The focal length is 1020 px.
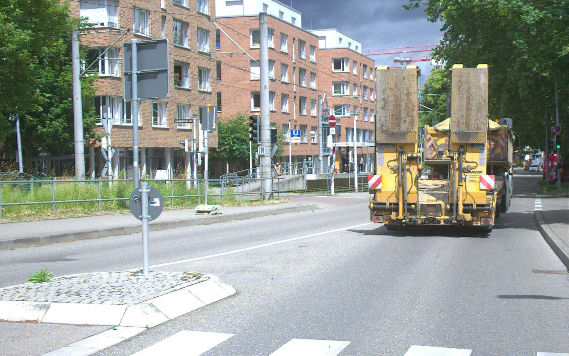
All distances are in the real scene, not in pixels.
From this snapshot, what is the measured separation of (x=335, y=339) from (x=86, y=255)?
334 inches

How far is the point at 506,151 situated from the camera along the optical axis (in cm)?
3084

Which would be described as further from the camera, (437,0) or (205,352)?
(437,0)

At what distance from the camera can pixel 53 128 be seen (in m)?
51.9

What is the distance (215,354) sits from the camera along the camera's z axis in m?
8.12

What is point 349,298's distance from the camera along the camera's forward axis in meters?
11.6

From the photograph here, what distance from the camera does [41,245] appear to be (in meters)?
17.8

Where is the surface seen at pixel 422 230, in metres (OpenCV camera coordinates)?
(3.20, 1.27, 23.26)

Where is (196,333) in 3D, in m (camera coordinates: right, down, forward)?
(-0.77, 1.41, 9.10)

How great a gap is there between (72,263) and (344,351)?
7830 mm

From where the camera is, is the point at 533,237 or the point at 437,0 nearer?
the point at 533,237

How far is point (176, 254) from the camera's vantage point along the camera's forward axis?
17.0 meters

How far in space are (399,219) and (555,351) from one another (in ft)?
40.0

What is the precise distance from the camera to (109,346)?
8461mm

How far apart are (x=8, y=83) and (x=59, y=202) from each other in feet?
69.1

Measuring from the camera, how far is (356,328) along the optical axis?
948cm

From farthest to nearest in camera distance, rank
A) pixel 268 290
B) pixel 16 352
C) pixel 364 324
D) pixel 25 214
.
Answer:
pixel 25 214, pixel 268 290, pixel 364 324, pixel 16 352

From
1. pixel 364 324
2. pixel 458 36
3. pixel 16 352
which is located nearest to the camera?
pixel 16 352

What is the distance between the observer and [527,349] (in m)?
8.57

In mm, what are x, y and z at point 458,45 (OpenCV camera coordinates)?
(8461, -6153, 48958)

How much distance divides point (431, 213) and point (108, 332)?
1256 cm

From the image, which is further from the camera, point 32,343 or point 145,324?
point 145,324

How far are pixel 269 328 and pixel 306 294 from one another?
244 cm
